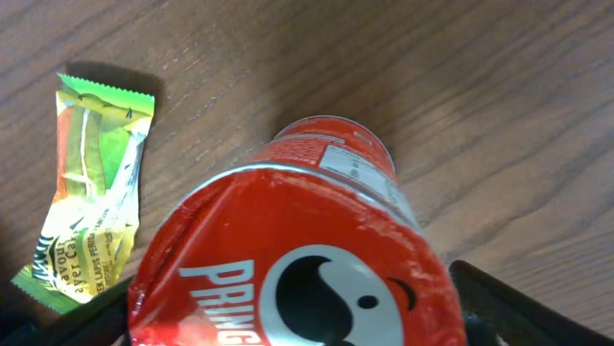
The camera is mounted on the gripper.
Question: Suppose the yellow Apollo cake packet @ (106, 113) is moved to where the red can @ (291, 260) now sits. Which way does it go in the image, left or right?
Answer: right

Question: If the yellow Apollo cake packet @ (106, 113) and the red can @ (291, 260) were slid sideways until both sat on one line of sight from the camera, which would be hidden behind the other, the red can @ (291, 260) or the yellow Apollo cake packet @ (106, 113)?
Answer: the yellow Apollo cake packet

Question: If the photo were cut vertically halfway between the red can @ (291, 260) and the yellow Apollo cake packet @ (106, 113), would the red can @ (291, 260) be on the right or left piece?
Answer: right

